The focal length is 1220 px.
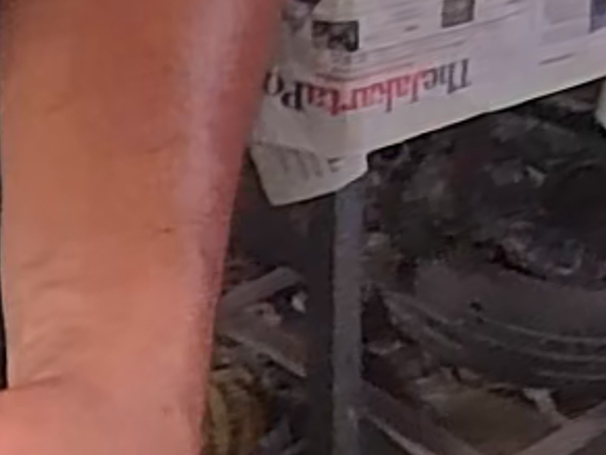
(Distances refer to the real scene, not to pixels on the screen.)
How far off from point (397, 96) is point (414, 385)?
2.843ft

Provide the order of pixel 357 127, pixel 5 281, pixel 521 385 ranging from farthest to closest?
pixel 521 385
pixel 357 127
pixel 5 281

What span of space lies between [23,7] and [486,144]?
1.200m

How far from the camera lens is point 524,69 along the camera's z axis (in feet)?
2.786

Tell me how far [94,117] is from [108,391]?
100 millimetres

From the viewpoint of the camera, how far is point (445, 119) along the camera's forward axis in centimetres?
83.7

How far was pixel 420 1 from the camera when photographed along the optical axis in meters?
0.775

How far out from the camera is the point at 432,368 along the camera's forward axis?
158.1 centimetres

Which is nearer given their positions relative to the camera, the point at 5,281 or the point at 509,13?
the point at 5,281

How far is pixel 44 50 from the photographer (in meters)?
0.353

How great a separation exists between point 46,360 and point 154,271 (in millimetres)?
34

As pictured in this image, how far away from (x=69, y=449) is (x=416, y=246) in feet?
4.377

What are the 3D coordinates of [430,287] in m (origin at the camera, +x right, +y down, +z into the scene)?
(0.160, 0.075, 1.560)

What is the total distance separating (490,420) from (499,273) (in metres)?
0.190

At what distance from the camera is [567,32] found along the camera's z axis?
879 mm

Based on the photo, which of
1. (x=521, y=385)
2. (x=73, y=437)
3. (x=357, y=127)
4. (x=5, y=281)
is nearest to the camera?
(x=73, y=437)

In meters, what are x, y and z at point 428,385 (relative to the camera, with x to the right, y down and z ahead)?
(0.159, 0.200, 1.590)

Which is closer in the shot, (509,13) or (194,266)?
(194,266)

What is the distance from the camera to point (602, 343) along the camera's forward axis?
4.622ft

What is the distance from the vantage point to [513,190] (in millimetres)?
1518

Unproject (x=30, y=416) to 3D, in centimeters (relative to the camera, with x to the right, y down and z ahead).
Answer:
(-5.5, 3.8, 24.6)

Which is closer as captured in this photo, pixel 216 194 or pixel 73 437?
pixel 73 437
